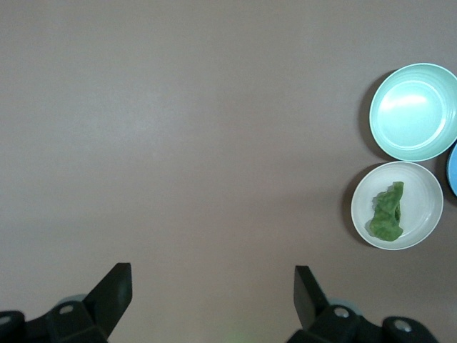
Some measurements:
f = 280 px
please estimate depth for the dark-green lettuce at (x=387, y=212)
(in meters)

Maybe 0.585 m.

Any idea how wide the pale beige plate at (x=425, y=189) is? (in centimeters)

19.8 cm or so.

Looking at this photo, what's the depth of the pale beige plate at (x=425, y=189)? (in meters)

Maybe 0.597 m.

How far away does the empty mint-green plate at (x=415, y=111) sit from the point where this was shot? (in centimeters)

Its depth is about 58.0 cm.

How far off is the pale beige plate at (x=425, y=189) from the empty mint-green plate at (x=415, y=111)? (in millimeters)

It comes to 170 mm.

